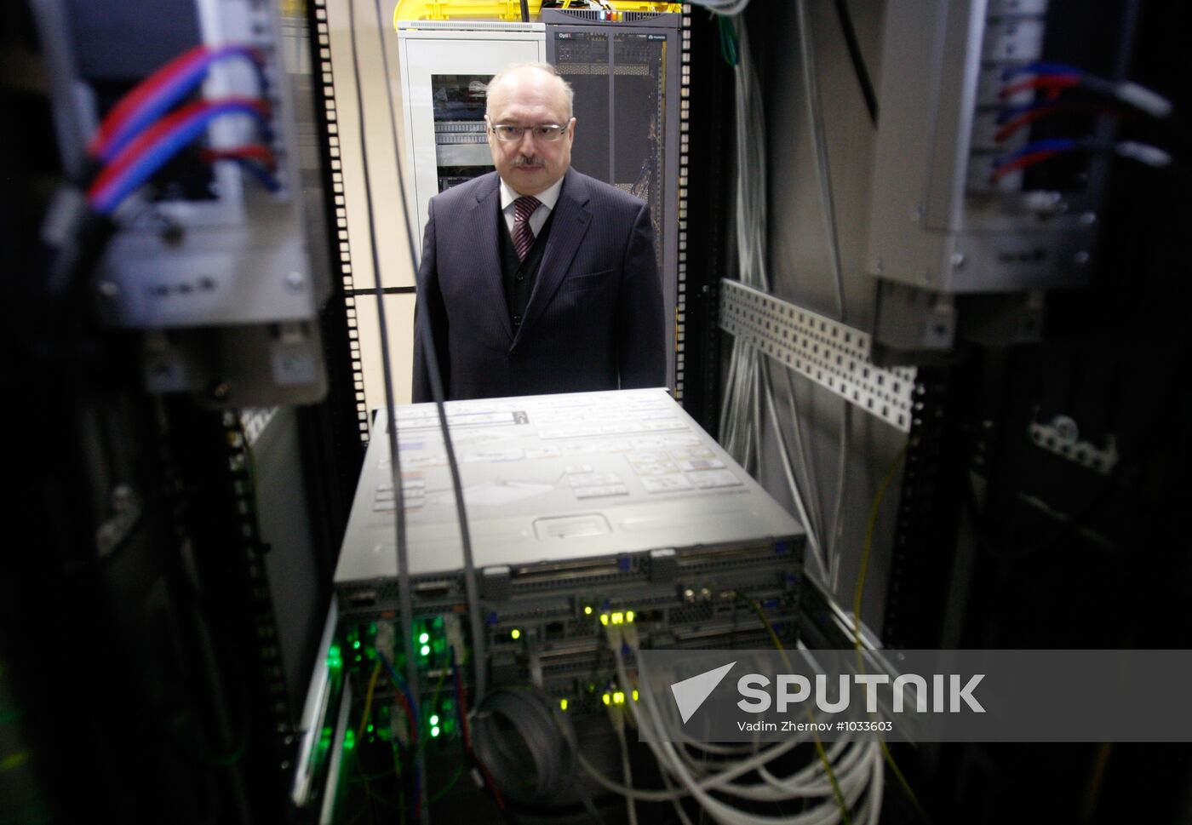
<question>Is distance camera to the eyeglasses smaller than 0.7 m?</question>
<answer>No.</answer>
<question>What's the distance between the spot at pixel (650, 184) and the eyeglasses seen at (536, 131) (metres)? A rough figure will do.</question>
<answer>Approx. 0.6 m.</answer>
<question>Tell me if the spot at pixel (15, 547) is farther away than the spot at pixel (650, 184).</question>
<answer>No.</answer>
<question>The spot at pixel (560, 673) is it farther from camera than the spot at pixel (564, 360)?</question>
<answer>No.</answer>
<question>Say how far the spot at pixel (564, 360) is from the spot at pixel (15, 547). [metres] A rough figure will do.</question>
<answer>Approx. 1.1 m.</answer>
